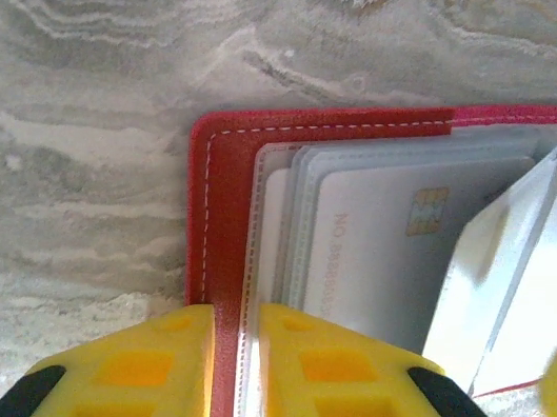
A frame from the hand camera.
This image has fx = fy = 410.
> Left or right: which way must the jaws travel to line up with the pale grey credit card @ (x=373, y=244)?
The pale grey credit card @ (x=373, y=244) lies to the gripper's right.
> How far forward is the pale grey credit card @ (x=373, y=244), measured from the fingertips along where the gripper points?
Depth-wise, along the approach, the pale grey credit card @ (x=373, y=244) lies in front of the fingers by 0.7 cm.
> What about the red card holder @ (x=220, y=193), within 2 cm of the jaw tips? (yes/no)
No.
